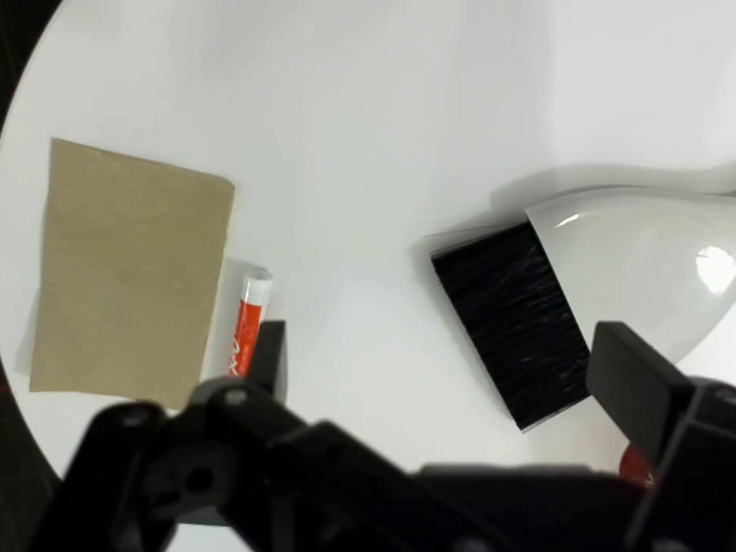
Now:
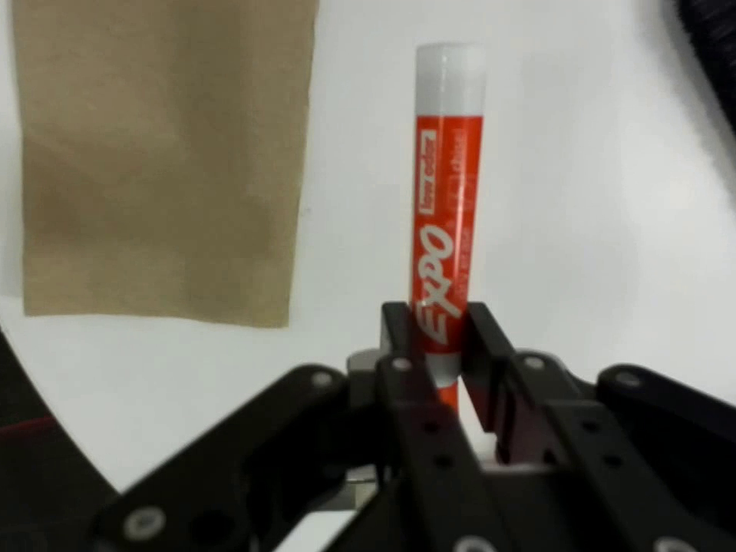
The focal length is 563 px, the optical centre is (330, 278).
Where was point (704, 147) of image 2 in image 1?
[454, 340]
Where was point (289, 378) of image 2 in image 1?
on the gripper
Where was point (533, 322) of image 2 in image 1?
[348, 424]
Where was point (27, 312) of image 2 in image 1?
[31, 388]
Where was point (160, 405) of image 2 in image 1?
hidden
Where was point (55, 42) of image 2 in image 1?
[68, 241]
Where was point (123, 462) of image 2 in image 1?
hidden
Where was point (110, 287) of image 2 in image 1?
[84, 376]
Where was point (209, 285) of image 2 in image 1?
[146, 381]
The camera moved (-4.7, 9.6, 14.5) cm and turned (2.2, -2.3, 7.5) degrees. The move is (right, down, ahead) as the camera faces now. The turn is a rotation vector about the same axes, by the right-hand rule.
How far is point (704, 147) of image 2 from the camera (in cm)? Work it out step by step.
Match in image 1: (454, 340)
Lens distortion: small
Without the rotation = (454, 340) rotated by (-2.2, 2.3, -7.5) degrees = (487, 344)
Disparity in x = 487 - 704 = -217 px
Pixels from centre = 487 - 330 = 157 px
Depth = (focal length * move right - pixels from centre * move ahead) / disparity = (563 * (-4.7) - 157 * 14.5) / (-217) = (-2646.1 - 2276.5) / (-217) = -4922.6 / (-217) = 22.7 cm
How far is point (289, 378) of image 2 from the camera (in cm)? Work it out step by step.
Match in image 1: it moves with the camera, so can't triangulate
Depth ≈ 12.1 cm
